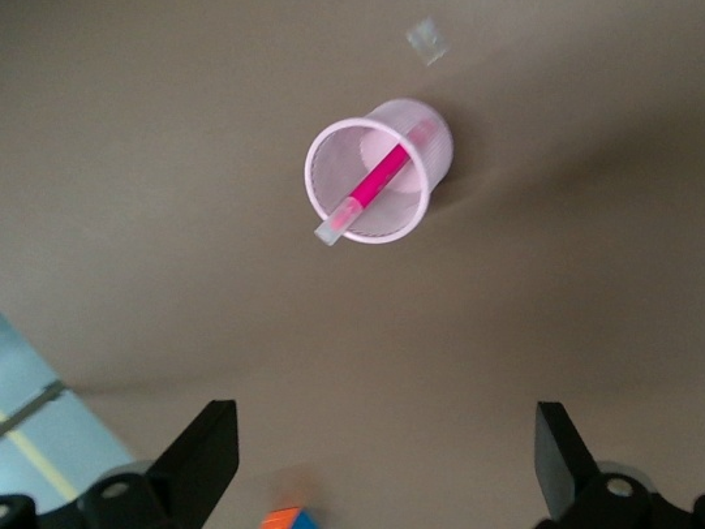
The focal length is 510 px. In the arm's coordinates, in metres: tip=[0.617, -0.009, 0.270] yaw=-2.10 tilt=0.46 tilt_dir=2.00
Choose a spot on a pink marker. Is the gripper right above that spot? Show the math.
Pink marker: at (374, 183)
Going straight down, the gripper lands at: (500, 151)
Error right in the image ≈ -0.075 m
Error up in the image ≈ -0.001 m
Image right, in the arm's axes = (cos(yaw), sin(yaw)) = (cos(-2.10), sin(-2.10)) = (-0.505, -0.863)
Image up, in the arm's axes = (-sin(yaw), cos(yaw)) = (0.863, -0.505)
Move = error right × image right + error up × image up = -0.075 × (-0.505, -0.863) + (-0.001) × (0.863, -0.505) = (0.037, 0.065) m
Goal = tip + move = (0.617, -0.009) + (0.037, 0.065) = (0.654, 0.056) m
Distance to move = √(0.037² + 0.065²) = 0.075 m
Lined up (within 0.02 m)? 0.075 ≥ 0.02, so no
